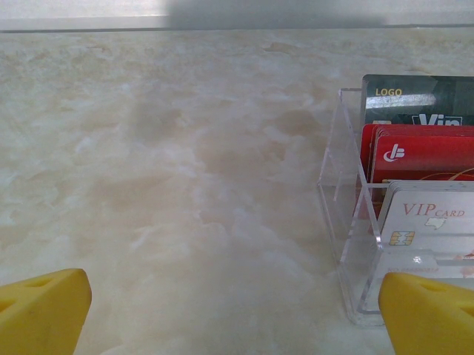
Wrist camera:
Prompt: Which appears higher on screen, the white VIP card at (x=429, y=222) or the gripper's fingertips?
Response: The white VIP card at (x=429, y=222) is higher in the picture.

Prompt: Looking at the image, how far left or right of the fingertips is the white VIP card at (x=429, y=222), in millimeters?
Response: 94mm right, roughly.

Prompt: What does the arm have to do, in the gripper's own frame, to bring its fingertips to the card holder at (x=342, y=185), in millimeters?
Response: You'd move 78mm right, 23mm down and 117mm forward.

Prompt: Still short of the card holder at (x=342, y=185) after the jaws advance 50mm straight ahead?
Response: Yes.

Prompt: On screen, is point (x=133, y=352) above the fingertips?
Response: No.

